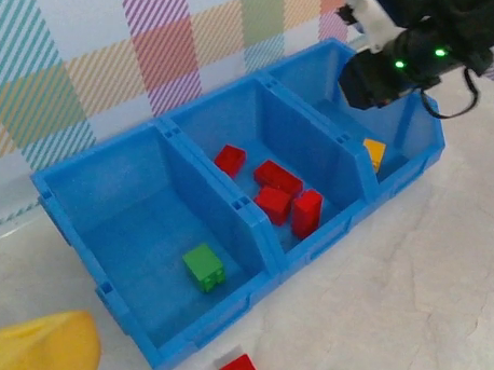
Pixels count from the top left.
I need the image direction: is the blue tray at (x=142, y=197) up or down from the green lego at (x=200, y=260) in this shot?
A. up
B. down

A

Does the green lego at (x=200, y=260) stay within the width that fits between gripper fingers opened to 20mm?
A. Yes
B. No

B

